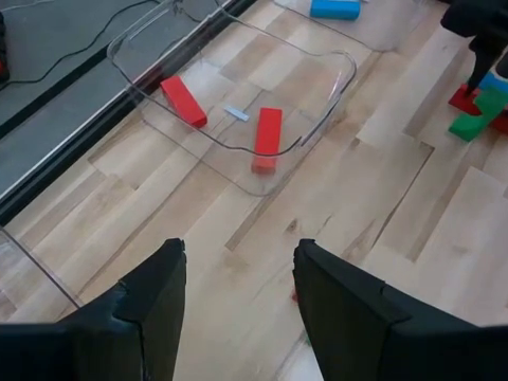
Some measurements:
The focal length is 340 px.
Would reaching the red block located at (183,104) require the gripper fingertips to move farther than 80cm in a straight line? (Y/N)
N
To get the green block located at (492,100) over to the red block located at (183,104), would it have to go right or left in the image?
left
